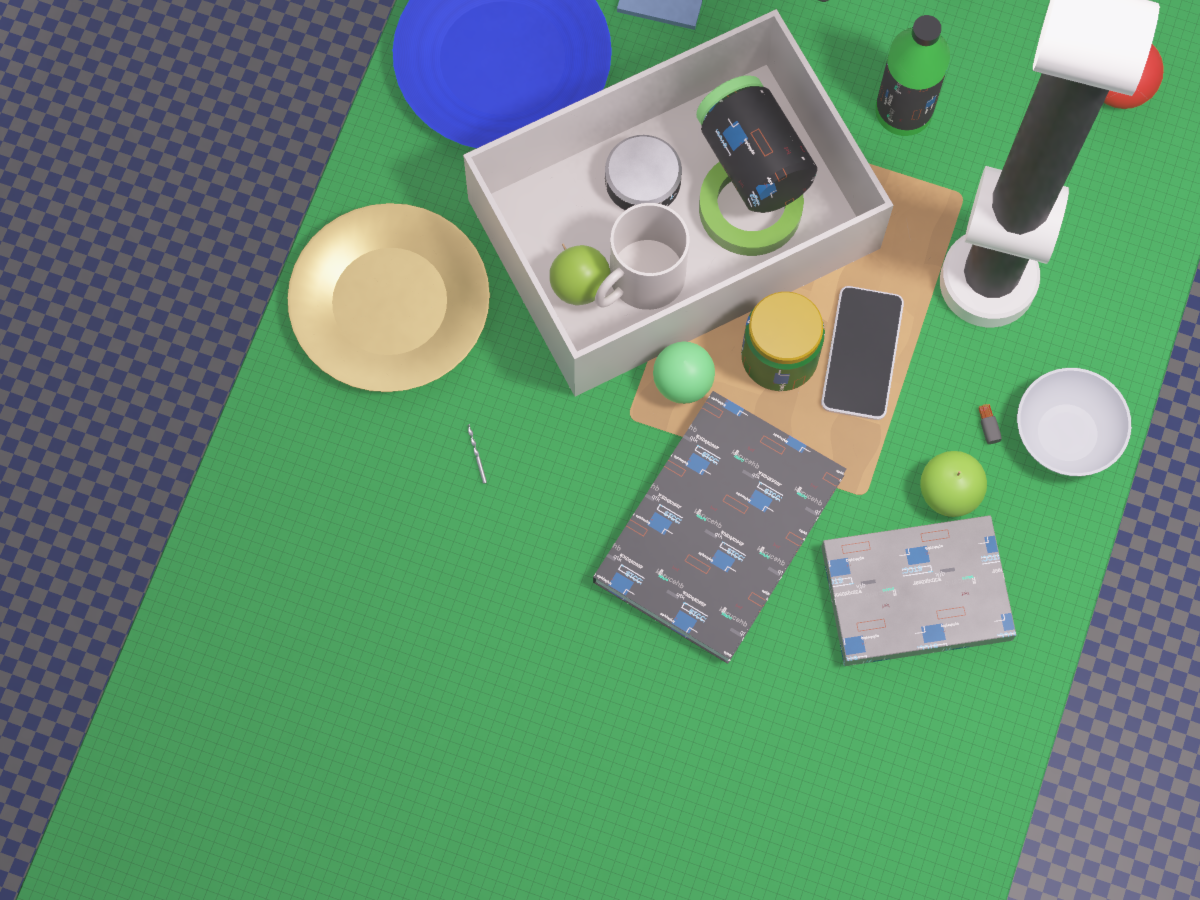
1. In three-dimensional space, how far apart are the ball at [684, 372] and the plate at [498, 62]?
0.4m
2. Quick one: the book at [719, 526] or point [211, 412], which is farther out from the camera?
point [211, 412]
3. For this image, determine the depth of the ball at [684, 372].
2.6m
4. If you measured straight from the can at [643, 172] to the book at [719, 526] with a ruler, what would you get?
0.4m
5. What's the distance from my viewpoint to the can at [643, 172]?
2.7m
